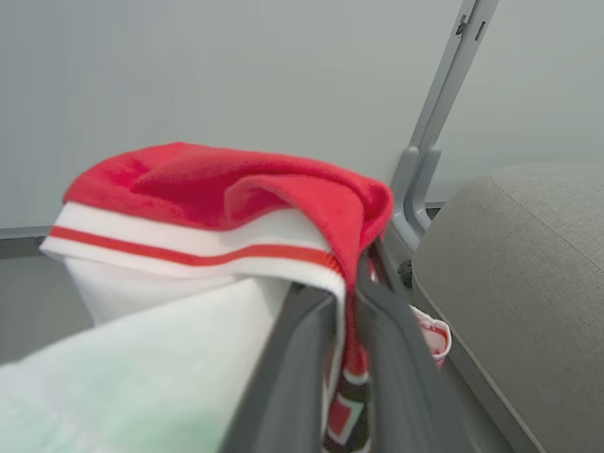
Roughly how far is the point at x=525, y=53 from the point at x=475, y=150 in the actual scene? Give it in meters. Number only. 0.230
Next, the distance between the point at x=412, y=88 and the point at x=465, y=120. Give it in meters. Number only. 0.184
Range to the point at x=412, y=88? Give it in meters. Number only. 0.691
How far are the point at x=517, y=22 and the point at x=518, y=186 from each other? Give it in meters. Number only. 0.390
